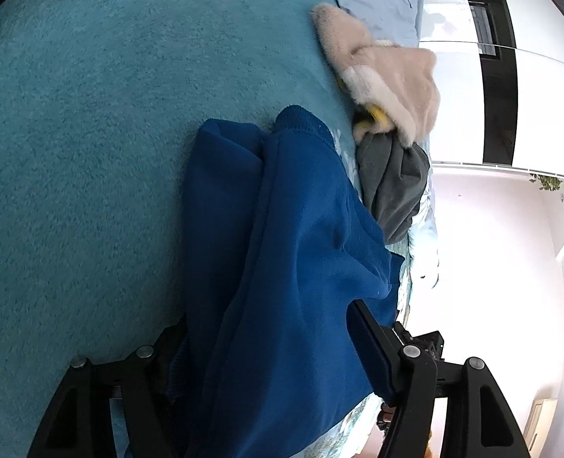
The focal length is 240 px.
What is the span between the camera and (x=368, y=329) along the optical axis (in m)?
0.091

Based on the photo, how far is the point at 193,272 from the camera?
9.7 centimetres

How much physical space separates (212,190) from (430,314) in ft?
3.712

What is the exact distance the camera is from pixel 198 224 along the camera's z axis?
0.100 m

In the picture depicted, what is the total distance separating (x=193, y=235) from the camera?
100 millimetres

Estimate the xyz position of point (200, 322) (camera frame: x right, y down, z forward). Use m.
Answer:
(-0.034, 0.039, 0.092)

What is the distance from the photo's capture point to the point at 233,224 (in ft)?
0.342

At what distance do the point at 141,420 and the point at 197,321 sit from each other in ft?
0.170

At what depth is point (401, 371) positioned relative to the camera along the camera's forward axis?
6.7cm

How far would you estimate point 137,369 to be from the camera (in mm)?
62

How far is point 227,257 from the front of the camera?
0.102 metres

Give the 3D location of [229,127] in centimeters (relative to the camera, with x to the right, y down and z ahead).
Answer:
(-2.7, -5.2, 11.6)

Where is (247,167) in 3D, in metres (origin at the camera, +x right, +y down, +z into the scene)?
(-0.015, -0.028, 0.108)

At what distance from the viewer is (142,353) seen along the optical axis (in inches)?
2.78

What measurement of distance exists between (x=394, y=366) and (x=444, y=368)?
2.4 centimetres
